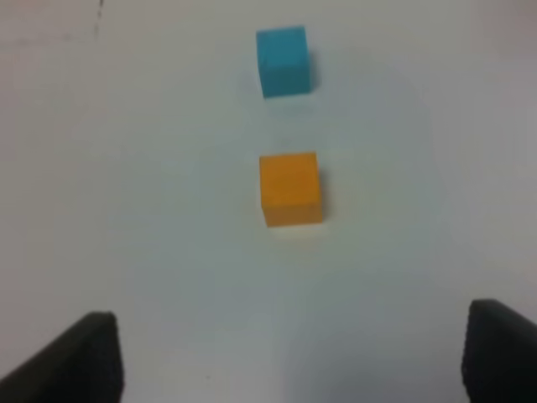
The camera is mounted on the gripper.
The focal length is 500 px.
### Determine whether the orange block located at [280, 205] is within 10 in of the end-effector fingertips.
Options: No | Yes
Yes

